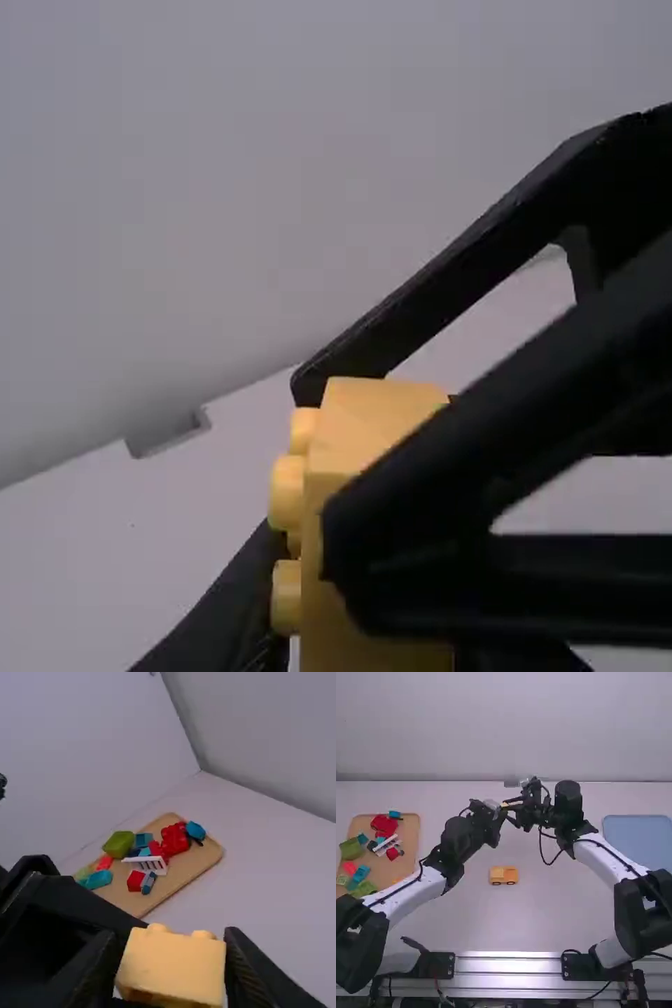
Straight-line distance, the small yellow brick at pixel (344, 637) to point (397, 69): 19 inches.
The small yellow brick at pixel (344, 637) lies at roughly 3 inches from the camera.
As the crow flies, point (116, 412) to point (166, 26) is 12 inches.
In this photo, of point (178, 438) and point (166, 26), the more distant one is point (178, 438).
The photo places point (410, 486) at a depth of 2 inches.
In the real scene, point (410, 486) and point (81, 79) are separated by 15 inches, point to point.
